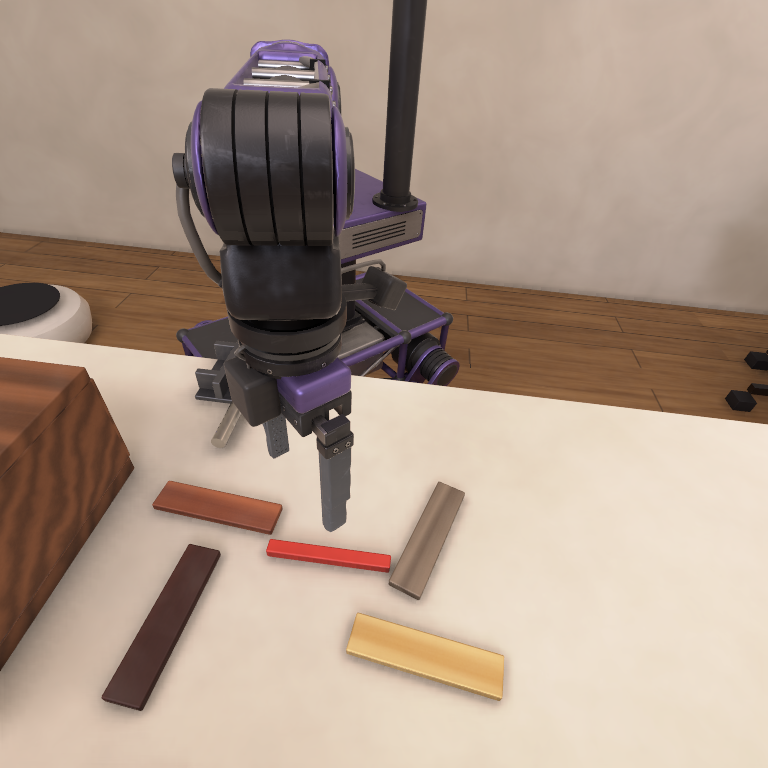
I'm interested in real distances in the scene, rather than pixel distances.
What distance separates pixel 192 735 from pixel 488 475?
0.392 m

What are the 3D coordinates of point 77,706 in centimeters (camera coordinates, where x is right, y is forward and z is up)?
(-25.1, 37.0, -26.4)

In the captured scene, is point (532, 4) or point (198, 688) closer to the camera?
point (198, 688)

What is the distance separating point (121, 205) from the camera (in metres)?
2.408

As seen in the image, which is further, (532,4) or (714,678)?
(532,4)

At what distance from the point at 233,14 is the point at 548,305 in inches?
74.66

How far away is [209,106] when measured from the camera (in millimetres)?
186

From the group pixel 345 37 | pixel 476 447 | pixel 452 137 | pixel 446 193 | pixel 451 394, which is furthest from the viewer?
pixel 446 193

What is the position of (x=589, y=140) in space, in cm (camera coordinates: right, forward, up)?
(89.8, 196.9, 106.4)

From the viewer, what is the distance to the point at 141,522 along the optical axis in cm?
49.5

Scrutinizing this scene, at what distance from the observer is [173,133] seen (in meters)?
2.142

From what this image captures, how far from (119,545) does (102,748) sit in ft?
0.584

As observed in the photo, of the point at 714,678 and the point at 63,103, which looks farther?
the point at 63,103

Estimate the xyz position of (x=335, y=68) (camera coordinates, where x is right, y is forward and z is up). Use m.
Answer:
(-0.205, 1.901, 1.331)

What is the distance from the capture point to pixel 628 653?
42.4 centimetres

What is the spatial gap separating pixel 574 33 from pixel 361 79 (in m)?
0.852

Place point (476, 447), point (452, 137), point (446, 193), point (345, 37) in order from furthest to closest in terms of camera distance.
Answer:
point (446, 193) → point (452, 137) → point (345, 37) → point (476, 447)

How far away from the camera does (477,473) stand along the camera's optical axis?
0.573 m

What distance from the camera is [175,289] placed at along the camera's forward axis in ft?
7.376

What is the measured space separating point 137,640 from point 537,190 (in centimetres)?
227.5

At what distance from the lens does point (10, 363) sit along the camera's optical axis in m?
0.439

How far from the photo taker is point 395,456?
58.6 centimetres

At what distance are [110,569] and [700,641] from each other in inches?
23.07
